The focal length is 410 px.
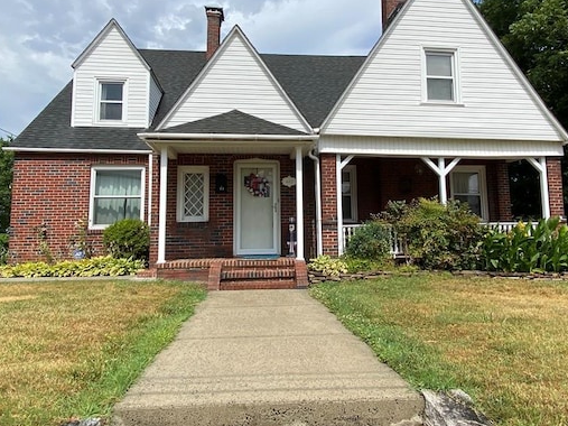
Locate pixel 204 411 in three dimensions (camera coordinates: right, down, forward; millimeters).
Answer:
(-512, 1279, 2734)

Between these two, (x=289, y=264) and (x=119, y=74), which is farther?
(x=119, y=74)

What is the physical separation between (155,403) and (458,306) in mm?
4546

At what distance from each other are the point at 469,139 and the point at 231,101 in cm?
609

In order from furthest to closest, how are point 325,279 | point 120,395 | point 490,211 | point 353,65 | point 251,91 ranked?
point 353,65
point 490,211
point 251,91
point 325,279
point 120,395

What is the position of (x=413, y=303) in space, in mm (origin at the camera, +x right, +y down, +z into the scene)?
(1909, 1315, 6090)

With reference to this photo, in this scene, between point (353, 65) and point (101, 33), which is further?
point (353, 65)

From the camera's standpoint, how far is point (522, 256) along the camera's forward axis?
8755 millimetres

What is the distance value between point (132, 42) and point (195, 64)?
2.88 meters

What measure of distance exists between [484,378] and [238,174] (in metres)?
8.42

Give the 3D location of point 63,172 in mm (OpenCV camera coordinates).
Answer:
(-5900, -1107, 11032)

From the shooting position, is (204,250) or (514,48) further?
(514,48)

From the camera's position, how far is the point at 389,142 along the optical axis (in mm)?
10132

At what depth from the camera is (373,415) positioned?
2.80 m

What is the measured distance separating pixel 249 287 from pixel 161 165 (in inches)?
134

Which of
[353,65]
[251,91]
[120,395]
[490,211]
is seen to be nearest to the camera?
[120,395]

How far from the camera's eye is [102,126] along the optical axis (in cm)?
1163

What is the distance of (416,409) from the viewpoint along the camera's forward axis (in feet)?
9.27

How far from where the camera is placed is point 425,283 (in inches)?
309

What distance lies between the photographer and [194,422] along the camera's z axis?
107 inches

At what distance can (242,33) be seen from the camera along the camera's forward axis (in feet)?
33.5

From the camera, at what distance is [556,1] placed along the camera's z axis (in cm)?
1428

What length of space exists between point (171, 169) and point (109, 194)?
2.12m
